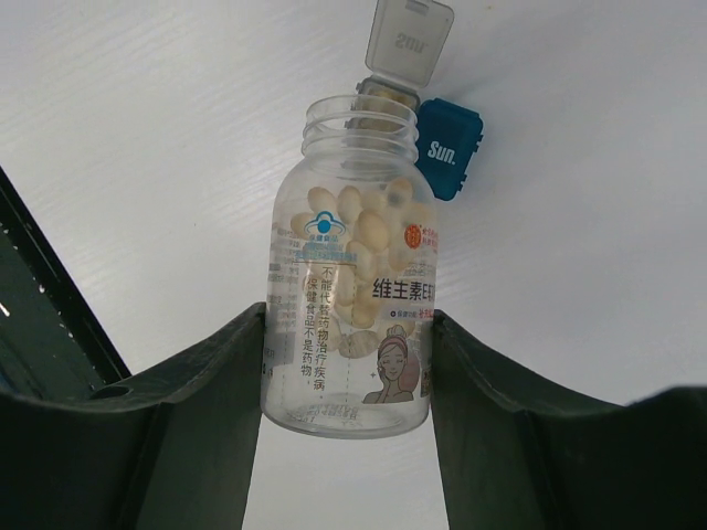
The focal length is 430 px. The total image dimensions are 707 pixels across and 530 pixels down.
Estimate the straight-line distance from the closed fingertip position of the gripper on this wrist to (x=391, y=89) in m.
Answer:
0.101

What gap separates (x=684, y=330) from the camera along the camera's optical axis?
0.741 feet

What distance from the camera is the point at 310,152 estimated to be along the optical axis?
4.72 inches

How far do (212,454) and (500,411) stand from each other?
0.195 ft

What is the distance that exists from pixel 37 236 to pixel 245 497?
211 millimetres

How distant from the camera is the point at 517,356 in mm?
237

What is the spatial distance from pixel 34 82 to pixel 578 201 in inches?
10.88

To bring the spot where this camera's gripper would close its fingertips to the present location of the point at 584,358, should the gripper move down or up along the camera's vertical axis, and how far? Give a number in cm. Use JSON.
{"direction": "down", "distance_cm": 3.3}

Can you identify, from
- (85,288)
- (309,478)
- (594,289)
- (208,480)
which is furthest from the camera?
(309,478)

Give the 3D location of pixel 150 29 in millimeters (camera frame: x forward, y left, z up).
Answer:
(203, 97, 111)

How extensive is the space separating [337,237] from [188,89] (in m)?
0.150

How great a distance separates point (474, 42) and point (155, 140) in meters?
0.161

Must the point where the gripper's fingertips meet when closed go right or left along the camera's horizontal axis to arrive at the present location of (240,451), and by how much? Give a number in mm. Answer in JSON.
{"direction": "left", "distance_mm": 26}

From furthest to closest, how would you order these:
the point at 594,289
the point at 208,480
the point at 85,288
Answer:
1. the point at 85,288
2. the point at 594,289
3. the point at 208,480

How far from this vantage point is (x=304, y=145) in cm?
12.4

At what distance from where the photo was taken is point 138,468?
6.1 cm

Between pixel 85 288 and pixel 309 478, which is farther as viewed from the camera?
pixel 309 478

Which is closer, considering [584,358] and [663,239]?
[663,239]

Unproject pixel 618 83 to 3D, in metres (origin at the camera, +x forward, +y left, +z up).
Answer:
(0.195, -0.120, 0.082)

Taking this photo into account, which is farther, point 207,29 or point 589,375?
point 589,375

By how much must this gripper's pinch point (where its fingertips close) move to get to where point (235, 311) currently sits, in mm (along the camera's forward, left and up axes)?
(92, 64, -9)

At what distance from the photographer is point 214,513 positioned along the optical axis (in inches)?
3.62

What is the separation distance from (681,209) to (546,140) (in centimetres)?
7.5

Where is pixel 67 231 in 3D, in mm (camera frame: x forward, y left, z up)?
(235, 158, 18)

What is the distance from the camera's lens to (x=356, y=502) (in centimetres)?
27.4

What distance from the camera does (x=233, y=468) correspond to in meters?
0.104

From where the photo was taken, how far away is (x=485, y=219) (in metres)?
0.217
